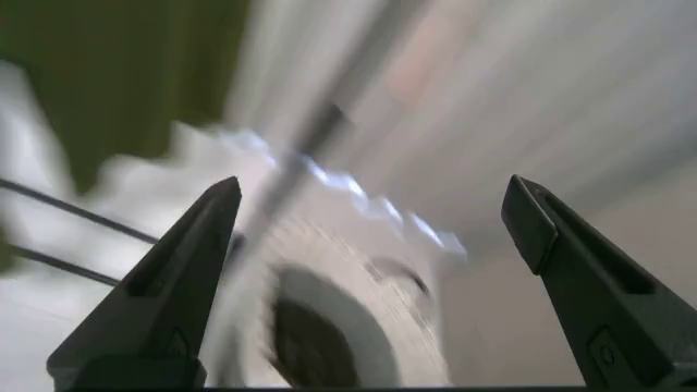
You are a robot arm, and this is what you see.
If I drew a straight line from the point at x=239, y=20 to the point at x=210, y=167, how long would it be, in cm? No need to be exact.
73
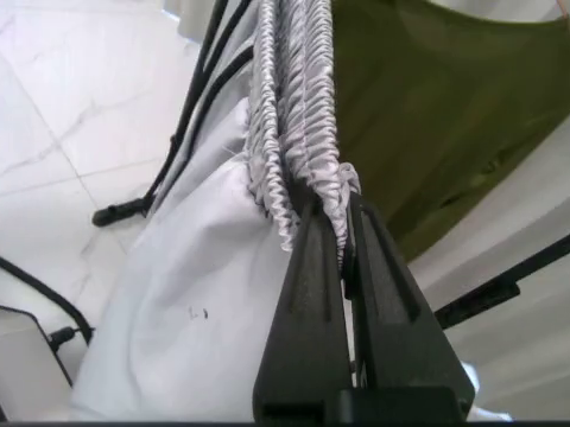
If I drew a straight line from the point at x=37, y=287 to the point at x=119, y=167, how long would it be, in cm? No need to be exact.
46
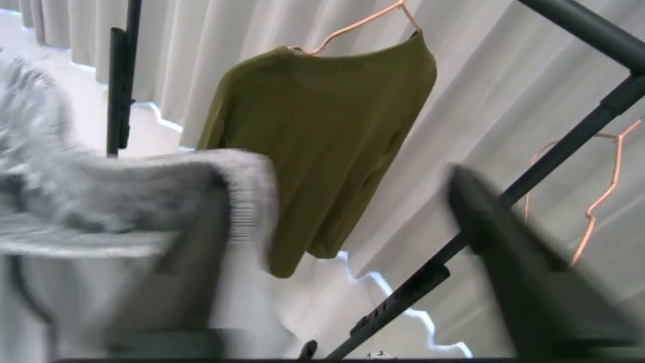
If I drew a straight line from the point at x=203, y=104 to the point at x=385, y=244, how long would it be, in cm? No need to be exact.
96
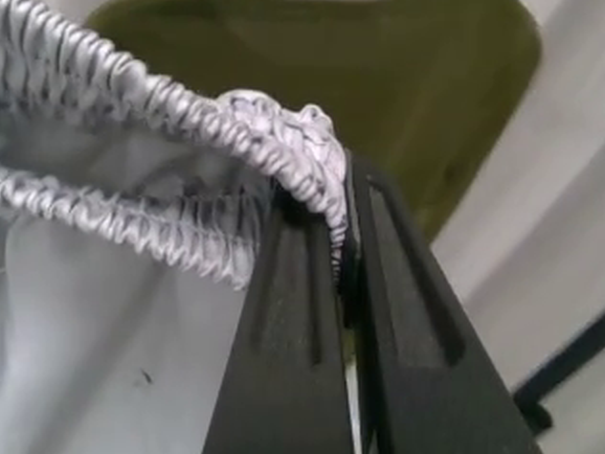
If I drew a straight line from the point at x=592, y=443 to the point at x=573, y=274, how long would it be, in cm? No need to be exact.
38
